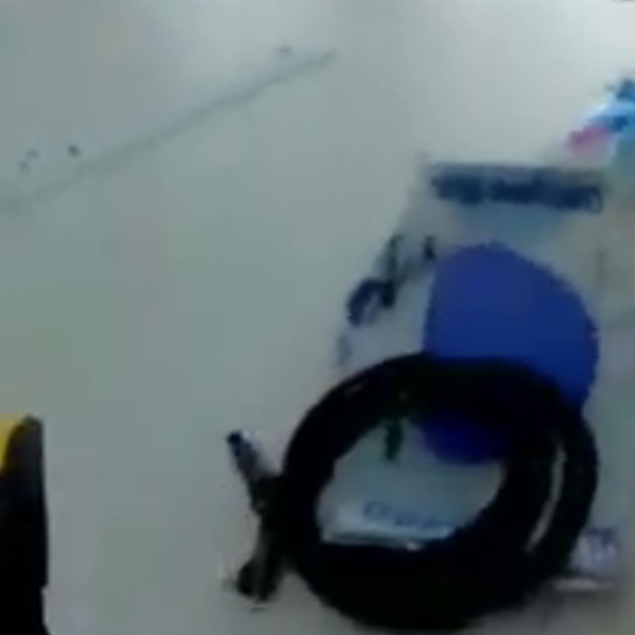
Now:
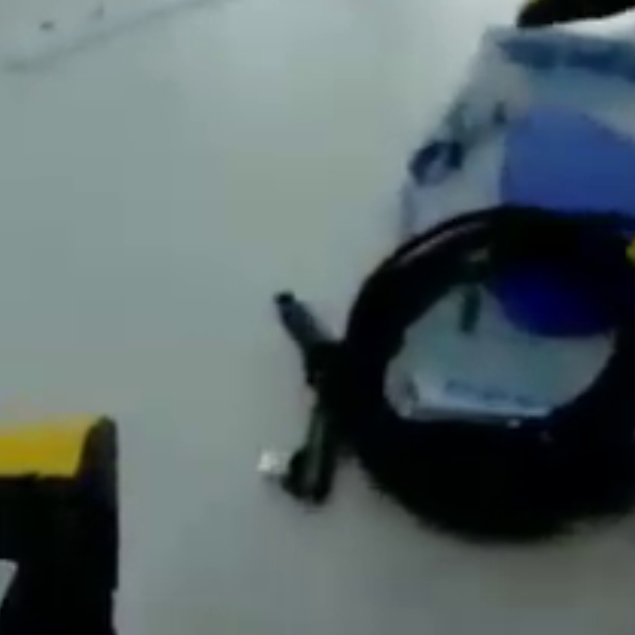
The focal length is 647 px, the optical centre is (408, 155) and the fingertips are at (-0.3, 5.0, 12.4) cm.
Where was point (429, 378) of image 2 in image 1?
[351, 506]
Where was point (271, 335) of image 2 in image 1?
[223, 469]
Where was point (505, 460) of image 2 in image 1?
[419, 568]
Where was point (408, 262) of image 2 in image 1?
[335, 407]
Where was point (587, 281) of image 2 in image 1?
[492, 417]
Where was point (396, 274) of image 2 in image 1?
[325, 418]
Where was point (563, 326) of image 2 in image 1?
[469, 456]
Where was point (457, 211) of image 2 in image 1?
[383, 354]
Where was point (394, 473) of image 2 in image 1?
[326, 583]
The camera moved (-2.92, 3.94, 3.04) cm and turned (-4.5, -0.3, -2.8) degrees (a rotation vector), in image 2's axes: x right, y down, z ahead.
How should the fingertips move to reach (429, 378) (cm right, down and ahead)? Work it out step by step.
In image 1: (351, 506)
Lens distortion: too large to triangulate
Depth by eye ≈ 17.1 cm
Right of the camera ≈ 0.6 cm
Down from the camera ≈ 6.1 cm
Offset = (right, down, depth) - fingertips = (0.6, 6.1, 17.1) - (-0.3, 5.0, 12.4) = (0.9, 1.1, 4.7) cm
Between the fingers? no
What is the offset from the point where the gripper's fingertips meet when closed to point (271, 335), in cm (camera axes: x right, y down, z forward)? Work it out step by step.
In image 1: (223, 469)
Lens distortion: too large to triangulate
Depth by eye ≈ 19.1 cm
Right of the camera ≈ -4.2 cm
Down from the camera ≈ 5.6 cm
Offset = (right, down, depth) - fingertips = (-4.2, 5.6, 19.1) - (-0.3, 5.0, 12.4) = (-3.9, 0.6, 6.7) cm
Between the fingers? no
